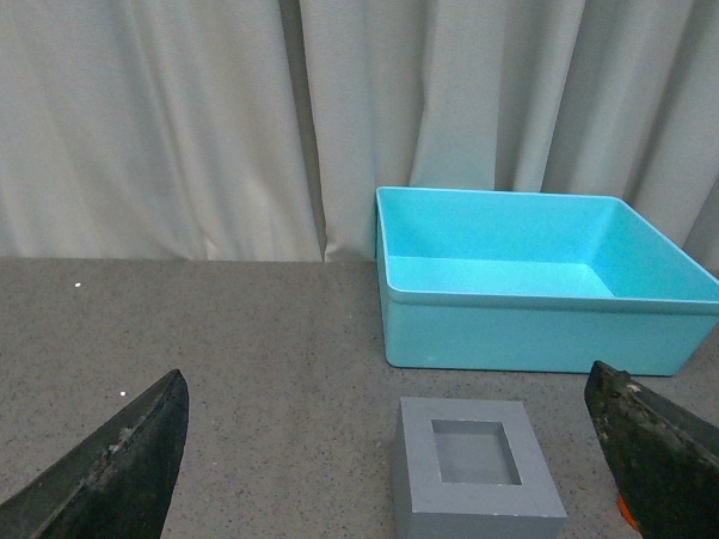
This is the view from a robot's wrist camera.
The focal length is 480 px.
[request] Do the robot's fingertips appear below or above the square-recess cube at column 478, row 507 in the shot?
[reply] above
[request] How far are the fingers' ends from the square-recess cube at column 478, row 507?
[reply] about 0.221 meters
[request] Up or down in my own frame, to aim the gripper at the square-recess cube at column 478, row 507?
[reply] down
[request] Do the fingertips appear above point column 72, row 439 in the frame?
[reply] yes
